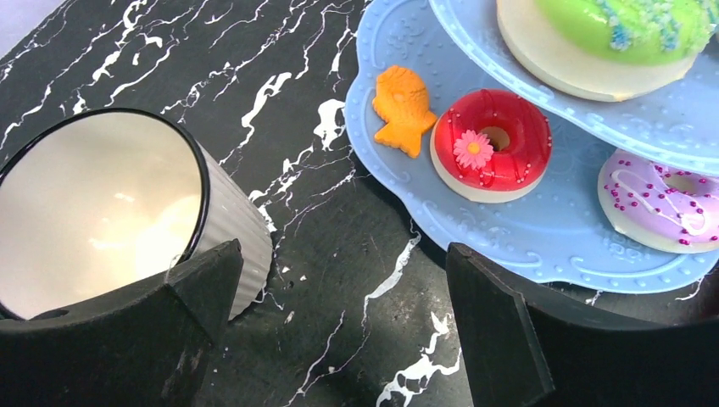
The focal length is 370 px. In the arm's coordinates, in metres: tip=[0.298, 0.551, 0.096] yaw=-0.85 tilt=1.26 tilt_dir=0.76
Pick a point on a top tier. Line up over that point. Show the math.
Top tier: pixel (660, 125)
Going straight down, the gripper lands at: (357, 282)
Error right in the picture ≈ 0.106 m
Error up in the picture ≈ 0.027 m
Picture right, in the arm's axes = (cos(yaw), sin(yaw)) = (cos(-0.85), sin(-0.85)) = (0.660, -0.751)
Picture up, in the arm's axes = (-sin(yaw), cos(yaw)) = (0.751, 0.660)
Move = error right × picture right + error up × picture up = 0.106 × (0.660, -0.751) + 0.027 × (0.751, 0.660) = (0.090, -0.062) m
Goal = tip + move = (0.298, 0.551) + (0.090, -0.062) = (0.388, 0.489) m
Distance to move = √(0.090² + (-0.062)²) = 0.109 m
Lined up before the move (within 0.02 m)? 0.109 ≥ 0.02, so no
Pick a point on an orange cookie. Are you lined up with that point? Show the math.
Orange cookie: pixel (400, 102)
Going straight down, the gripper lands at: (357, 282)
Error right in the picture ≈ 0.030 m
Error up in the picture ≈ 0.105 m
Picture right, in the arm's axes = (cos(yaw), sin(yaw)) = (cos(-0.85), sin(-0.85)) = (0.660, -0.751)
Picture up, in the arm's axes = (-sin(yaw), cos(yaw)) = (0.751, 0.660)
Move = error right × picture right + error up × picture up = 0.030 × (0.660, -0.751) + 0.105 × (0.751, 0.660) = (0.099, 0.047) m
Goal = tip + move = (0.298, 0.551) + (0.099, 0.047) = (0.397, 0.598) m
Distance to move = √(0.099² + 0.047²) = 0.110 m
Lined up (within 0.02 m)? 0.110 ≥ 0.02, so no
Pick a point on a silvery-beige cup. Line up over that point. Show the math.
Silvery-beige cup: pixel (120, 199)
Going straight down, the gripper lands at: (357, 282)
Error right in the picture ≈ -0.102 m
Error up in the picture ≈ 0.027 m
Picture right, in the arm's axes = (cos(yaw), sin(yaw)) = (cos(-0.85), sin(-0.85)) = (0.660, -0.751)
Picture up, in the arm's axes = (-sin(yaw), cos(yaw)) = (0.751, 0.660)
Move = error right × picture right + error up × picture up = -0.102 × (0.660, -0.751) + 0.027 × (0.751, 0.660) = (-0.047, 0.094) m
Goal = tip + move = (0.298, 0.551) + (-0.047, 0.094) = (0.251, 0.645) m
Distance to move = √((-0.047)² + 0.094²) = 0.105 m
Lined up before the move (within 0.02 m)? 0.105 ≥ 0.02, so no
